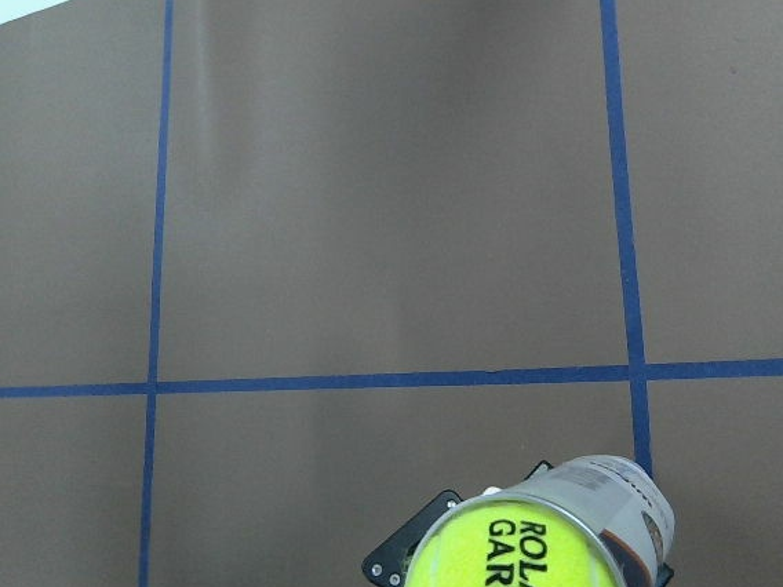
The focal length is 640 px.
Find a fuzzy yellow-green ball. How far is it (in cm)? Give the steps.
Position in the image: (466, 579)
Opposite edges: (408, 569), (608, 569)
Apparent span = 608 − 408 = 200 px
Actual span ≈ 5.8 cm
Depth = focal length × actual span ÷ apparent span = 640 × 5.8 ÷ 200 = 18.6 cm
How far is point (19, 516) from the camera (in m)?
0.585
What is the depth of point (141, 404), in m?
0.547
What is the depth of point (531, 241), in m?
0.437
